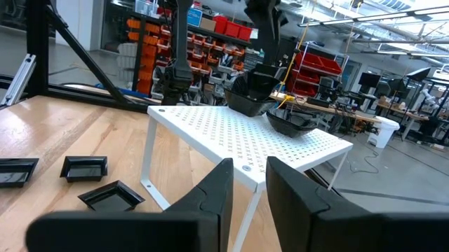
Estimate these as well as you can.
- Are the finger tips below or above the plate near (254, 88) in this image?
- Below.
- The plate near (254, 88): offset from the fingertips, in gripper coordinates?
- Right 4.8 centimeters; down 3.6 centimeters; forward 37.3 centimeters.
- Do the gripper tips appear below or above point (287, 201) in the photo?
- Above.
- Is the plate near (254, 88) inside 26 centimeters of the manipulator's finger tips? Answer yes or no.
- No.
